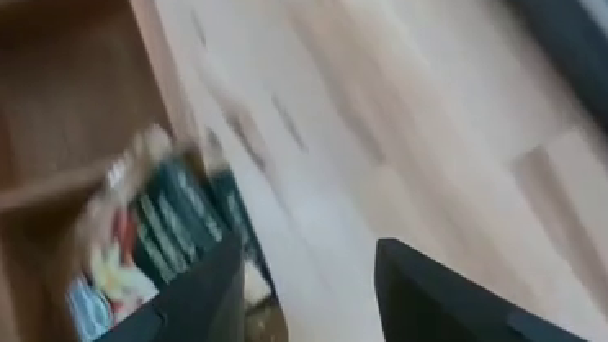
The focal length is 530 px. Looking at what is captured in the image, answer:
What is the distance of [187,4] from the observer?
0.801ft

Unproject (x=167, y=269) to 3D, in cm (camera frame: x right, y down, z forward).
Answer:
(-4.0, 2.8, 15.1)

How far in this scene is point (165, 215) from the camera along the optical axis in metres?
0.15

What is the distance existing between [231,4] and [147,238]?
135 millimetres

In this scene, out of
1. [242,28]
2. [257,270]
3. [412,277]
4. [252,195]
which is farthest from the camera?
[242,28]

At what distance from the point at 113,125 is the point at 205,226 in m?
0.09

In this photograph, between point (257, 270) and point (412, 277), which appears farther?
point (257, 270)

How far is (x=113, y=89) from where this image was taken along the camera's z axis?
0.22m

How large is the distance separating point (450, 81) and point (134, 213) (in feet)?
0.52

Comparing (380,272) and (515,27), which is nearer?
(380,272)

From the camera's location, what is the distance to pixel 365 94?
243 millimetres

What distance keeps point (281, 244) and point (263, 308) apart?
7.2 cm

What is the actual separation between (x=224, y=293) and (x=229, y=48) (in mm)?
179

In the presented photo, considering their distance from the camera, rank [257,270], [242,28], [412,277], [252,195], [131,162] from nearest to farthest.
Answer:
[412,277] < [257,270] < [131,162] < [252,195] < [242,28]

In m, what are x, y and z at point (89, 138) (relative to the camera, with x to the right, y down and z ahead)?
(-0.088, -0.013, 0.211)

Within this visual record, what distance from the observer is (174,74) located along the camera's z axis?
0.18m

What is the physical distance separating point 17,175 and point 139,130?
5.1 cm

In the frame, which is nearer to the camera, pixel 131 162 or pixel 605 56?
pixel 131 162

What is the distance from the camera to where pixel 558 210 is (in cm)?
23.9

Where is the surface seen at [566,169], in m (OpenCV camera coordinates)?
(0.115, -0.001, 0.245)

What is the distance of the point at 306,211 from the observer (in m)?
0.22

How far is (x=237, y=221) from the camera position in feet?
0.50

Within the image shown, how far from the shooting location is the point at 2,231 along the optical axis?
6.38 inches
